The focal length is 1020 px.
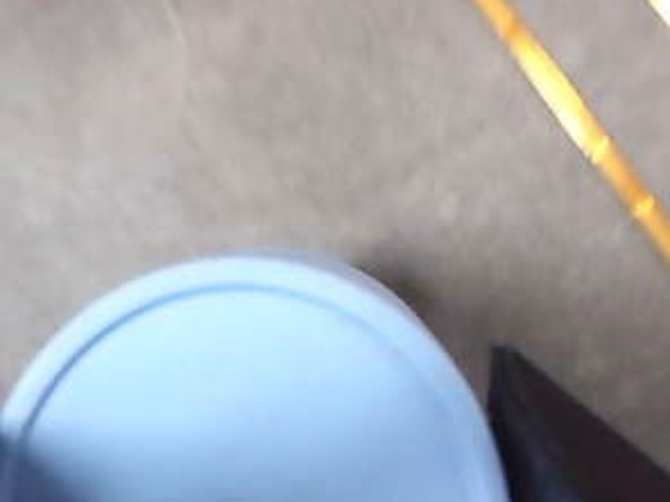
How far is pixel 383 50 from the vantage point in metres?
0.279

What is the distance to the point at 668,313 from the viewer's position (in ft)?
0.883

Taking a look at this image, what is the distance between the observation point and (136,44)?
280mm

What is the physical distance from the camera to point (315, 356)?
108 mm

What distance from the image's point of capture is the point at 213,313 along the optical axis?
4.28 inches

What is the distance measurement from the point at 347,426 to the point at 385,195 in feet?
0.561

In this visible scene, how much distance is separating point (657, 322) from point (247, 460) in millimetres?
186

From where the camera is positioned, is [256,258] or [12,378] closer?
[256,258]

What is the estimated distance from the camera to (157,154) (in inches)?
10.83

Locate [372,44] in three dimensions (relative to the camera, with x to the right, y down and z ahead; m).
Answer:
(0.010, -0.057, 0.279)

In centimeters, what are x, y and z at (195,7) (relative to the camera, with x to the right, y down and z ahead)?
(-3.9, -6.9, 28.1)

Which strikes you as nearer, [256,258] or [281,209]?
[256,258]

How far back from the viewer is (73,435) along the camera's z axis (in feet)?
0.347

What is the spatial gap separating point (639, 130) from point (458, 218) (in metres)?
0.053

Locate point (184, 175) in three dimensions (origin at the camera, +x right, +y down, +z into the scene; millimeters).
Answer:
(-41, -20, 274)

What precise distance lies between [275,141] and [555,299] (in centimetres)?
8.3

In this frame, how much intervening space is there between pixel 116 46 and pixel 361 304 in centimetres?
19.3

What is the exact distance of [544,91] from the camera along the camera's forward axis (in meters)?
0.277

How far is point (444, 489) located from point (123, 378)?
0.034 metres

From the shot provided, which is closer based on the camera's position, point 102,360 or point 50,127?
point 102,360

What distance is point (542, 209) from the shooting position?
27.3 cm
